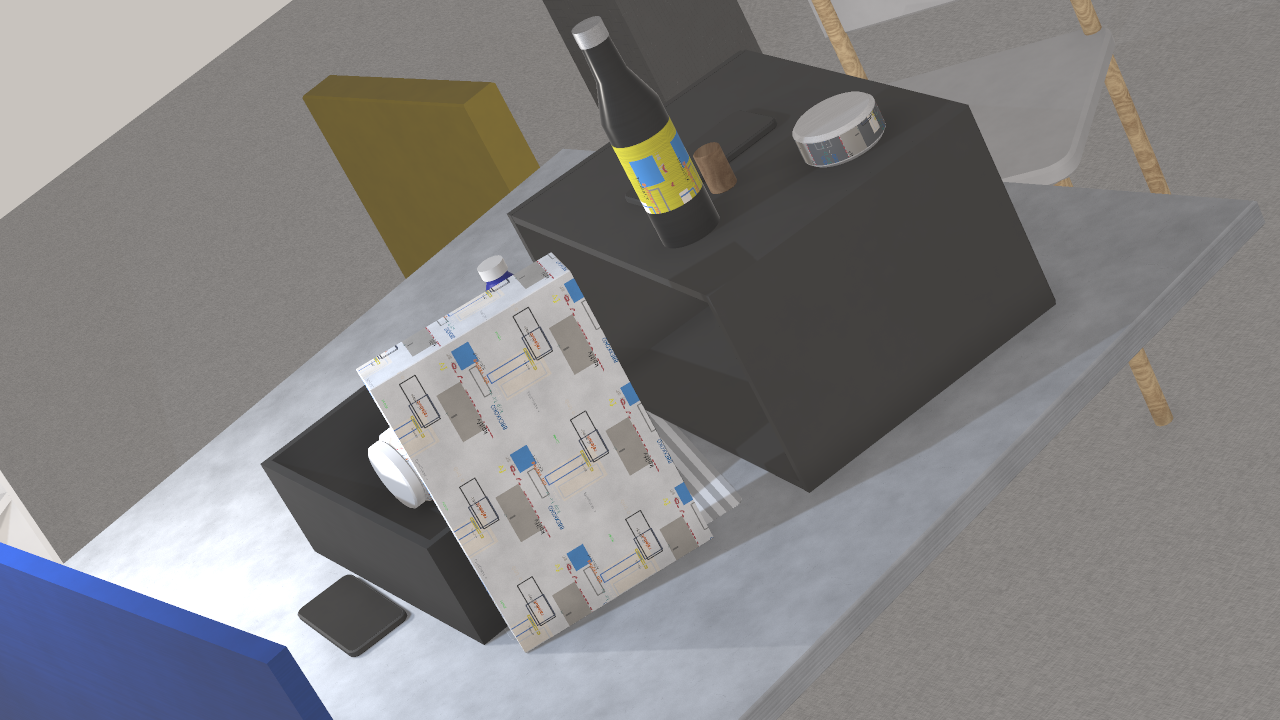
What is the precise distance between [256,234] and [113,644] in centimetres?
408.5

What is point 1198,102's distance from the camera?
4.823m

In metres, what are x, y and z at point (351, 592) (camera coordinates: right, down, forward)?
(-0.295, 0.237, 2.819)

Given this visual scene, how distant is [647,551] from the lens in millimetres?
2590

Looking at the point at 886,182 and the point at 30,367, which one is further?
the point at 30,367

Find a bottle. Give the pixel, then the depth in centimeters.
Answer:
(646, 143), 255.7 centimeters

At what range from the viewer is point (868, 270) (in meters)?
2.574

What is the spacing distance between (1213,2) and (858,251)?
2761 mm

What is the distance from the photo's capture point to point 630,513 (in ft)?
8.434

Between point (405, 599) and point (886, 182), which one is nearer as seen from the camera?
point (886, 182)

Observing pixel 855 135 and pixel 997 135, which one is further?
pixel 997 135

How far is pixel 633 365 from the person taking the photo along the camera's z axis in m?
2.955

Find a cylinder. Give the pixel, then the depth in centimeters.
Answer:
(715, 168), 265.7 centimeters

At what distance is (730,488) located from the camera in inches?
105.12

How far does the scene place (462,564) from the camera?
260.2cm

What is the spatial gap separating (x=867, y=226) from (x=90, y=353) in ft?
12.772

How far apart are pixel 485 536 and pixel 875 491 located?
36.2 centimetres

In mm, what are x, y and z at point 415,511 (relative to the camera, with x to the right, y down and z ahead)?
(-237, 160, 2914)

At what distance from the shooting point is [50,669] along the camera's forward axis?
2.515 m
